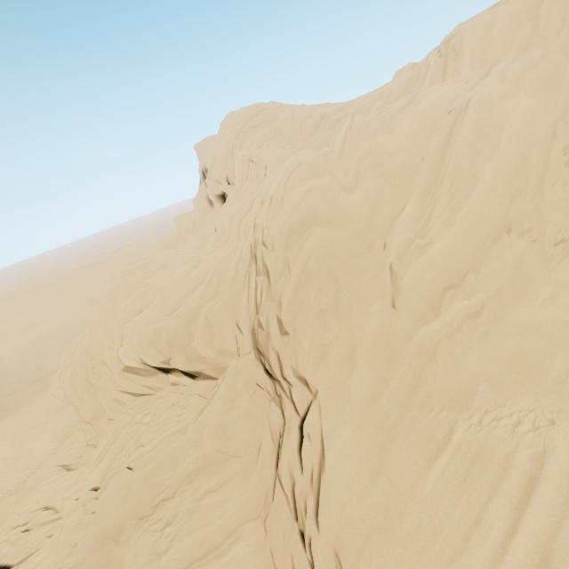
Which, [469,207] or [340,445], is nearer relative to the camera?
[340,445]

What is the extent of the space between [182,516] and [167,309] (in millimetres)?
7994

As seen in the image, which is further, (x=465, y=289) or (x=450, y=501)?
(x=465, y=289)

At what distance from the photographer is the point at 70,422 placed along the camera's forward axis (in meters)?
36.4

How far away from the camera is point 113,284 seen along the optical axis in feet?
51.6

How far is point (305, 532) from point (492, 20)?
22.5m

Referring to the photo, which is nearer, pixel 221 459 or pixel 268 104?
pixel 221 459

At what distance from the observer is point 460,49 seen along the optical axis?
14.3 metres

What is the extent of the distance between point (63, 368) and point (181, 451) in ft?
36.6

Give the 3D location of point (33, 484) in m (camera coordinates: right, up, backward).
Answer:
(-16.03, -12.79, -18.16)

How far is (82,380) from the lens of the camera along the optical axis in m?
17.6

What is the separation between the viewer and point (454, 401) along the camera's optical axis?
7676 mm

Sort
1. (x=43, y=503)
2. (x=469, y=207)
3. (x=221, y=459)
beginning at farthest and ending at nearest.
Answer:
(x=43, y=503), (x=221, y=459), (x=469, y=207)

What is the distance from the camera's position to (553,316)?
8.52 m

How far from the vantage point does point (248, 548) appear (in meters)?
9.87

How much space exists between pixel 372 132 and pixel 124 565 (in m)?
18.0

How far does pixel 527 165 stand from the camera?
34.7ft

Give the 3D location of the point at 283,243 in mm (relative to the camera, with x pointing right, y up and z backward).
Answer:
(-43, 1327, -9133)

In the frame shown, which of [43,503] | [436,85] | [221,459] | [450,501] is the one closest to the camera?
[450,501]

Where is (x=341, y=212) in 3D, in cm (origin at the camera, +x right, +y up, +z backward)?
(205, 256, -1020)

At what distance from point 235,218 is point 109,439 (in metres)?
13.1

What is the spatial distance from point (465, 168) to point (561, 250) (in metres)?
4.86

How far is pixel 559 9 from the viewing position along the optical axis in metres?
12.4
